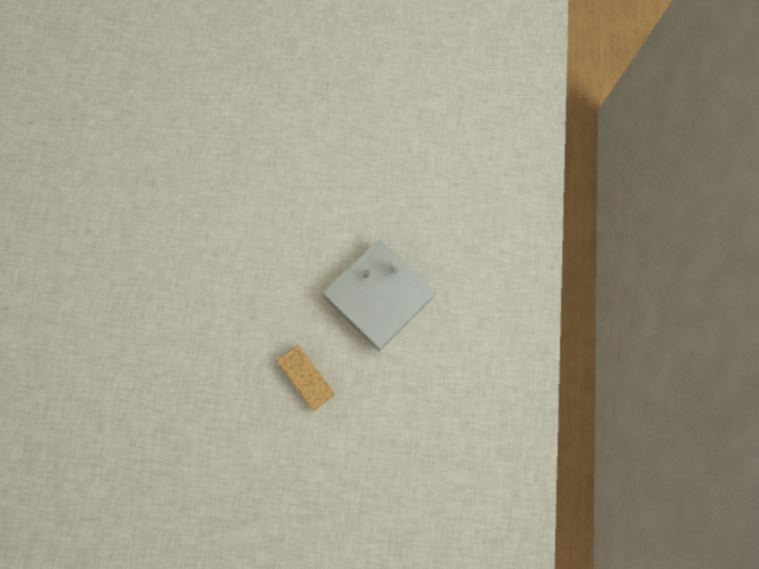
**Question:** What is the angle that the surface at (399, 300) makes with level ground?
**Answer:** 0°

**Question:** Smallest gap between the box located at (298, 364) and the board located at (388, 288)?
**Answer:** 4.3 centimeters

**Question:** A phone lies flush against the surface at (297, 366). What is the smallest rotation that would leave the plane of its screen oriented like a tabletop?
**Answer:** 0°

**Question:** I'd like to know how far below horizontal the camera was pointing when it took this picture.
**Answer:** 74°

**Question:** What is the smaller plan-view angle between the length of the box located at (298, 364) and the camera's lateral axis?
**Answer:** 52°

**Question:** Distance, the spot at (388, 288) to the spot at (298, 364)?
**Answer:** 9.7 centimeters

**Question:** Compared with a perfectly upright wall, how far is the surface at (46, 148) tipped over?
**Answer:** 90°

